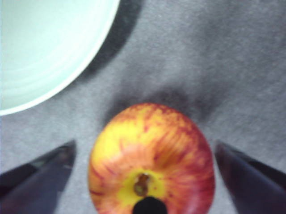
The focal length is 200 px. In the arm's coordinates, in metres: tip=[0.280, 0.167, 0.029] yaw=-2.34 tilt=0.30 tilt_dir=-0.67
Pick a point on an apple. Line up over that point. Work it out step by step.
Apple: pixel (149, 156)
Going straight down, the gripper lands at: (146, 145)
Gap right in the image ~ 0.003 m
Gap up in the image ~ 0.007 m (measured parallel to the ground, though from here the point appears below the landing spot)
Image right, in the arm's axes = (cos(yaw), sin(yaw)) = (cos(-2.34), sin(-2.34)) = (-0.696, -0.718)
Image up, in the arm's axes = (-sin(yaw), cos(yaw)) = (0.718, -0.696)
Move = gap right * image right + gap up * image up = 0.003 * (-0.696, -0.718) + 0.007 * (0.718, -0.696) = (0.003, -0.007) m
Target = tip + move = (0.280, 0.167) + (0.003, -0.007) = (0.283, 0.160) m
Length of the move = sqrt(0.003**2 + (-0.007)**2) = 0.008 m
Lined up already (within 0.02 m)? 0.008 < 0.02, so yes
